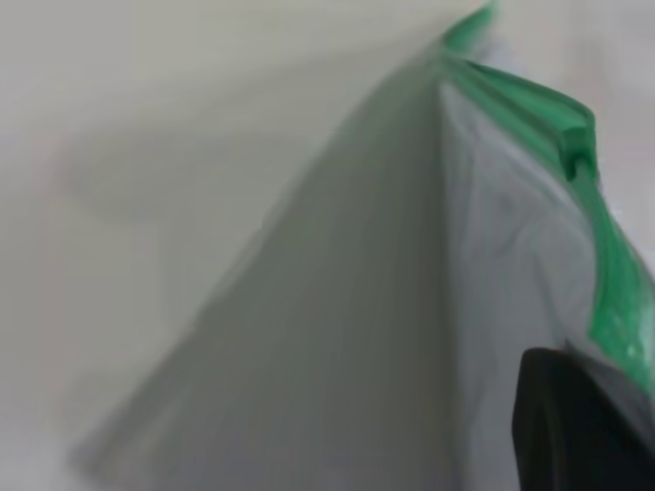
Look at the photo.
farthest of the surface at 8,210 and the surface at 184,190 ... The surface at 184,190
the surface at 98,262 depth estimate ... 17 cm
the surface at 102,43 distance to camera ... 19 cm
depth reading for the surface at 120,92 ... 19 cm
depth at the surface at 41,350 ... 15 cm
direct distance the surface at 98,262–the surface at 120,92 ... 5 cm
